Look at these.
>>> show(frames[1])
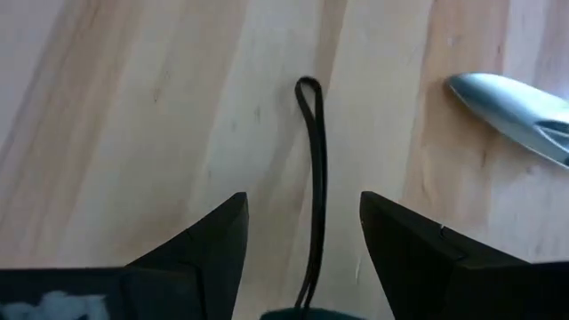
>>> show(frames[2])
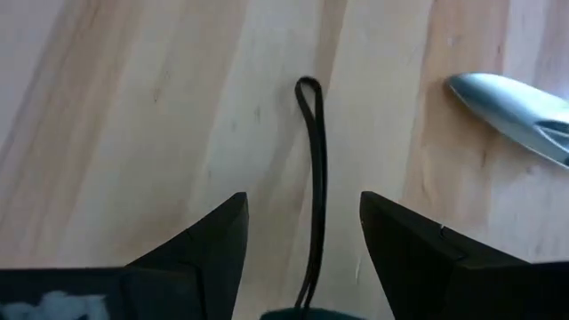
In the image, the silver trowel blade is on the right.
